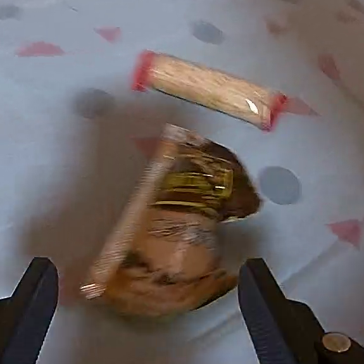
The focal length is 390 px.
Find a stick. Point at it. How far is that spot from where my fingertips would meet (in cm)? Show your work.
Where the fingertips would meet: pixel (147, 262), depth ≈ 13.1 cm
Stick: pixel (210, 91), depth ≈ 27.1 cm
Forward = object depth − fingertip depth = 27.1 − 13.1 = 14.0 cm
Right of the fingertips ≈ 4.5 cm
Down from the fingertips ≈ -8.4 cm
Straight-line distance = √(forward² + right² + down²) = √(14.0² + 4.5² + (-8.4)²) = 16.9 cm
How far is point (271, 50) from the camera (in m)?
0.336
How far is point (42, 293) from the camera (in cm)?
9.3
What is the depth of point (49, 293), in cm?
9.9
